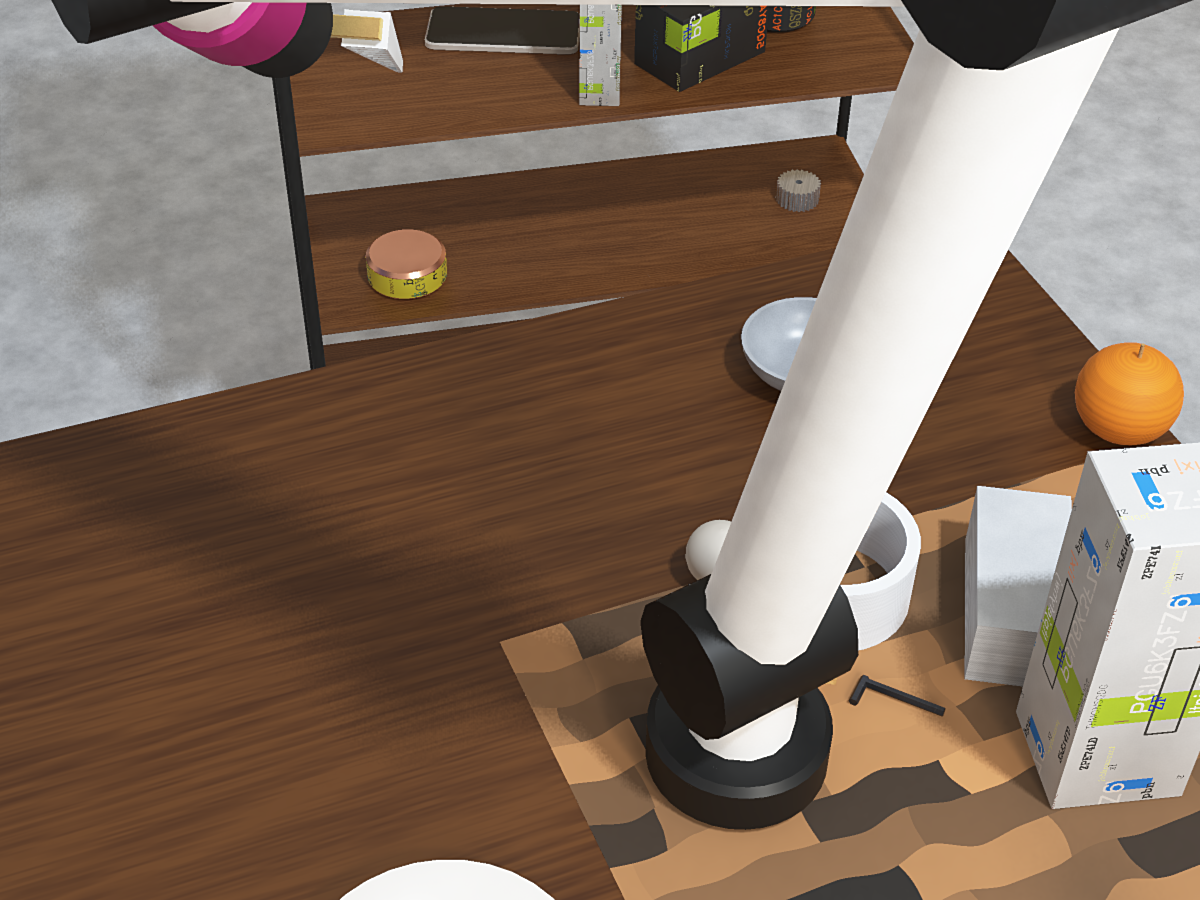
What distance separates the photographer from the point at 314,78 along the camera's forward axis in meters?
1.803

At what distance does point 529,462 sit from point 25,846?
0.377 meters

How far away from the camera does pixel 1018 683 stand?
0.993m

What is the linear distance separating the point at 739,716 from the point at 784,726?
61 mm

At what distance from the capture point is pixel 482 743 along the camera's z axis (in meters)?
0.963

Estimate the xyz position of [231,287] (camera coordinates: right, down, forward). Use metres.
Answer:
(-0.541, -0.239, 2.634)

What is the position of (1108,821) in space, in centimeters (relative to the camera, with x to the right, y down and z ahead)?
(26.4, 19.3, 93.1)

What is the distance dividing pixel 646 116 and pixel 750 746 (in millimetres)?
988

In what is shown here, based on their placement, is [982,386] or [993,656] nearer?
[993,656]

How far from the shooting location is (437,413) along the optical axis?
115.1 centimetres

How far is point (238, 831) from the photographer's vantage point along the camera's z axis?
0.920 m

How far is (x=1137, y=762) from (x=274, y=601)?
18.98 inches

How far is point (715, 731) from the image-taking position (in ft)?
2.842

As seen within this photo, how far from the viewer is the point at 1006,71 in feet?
1.772

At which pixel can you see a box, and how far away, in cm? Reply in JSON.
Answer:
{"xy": [1121, 635], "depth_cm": 84.1}

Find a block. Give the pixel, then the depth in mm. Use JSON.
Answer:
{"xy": [1009, 578], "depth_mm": 991}

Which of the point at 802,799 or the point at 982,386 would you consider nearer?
the point at 802,799

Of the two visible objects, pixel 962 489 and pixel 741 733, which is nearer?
pixel 741 733

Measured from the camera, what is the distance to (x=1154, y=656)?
0.855 metres
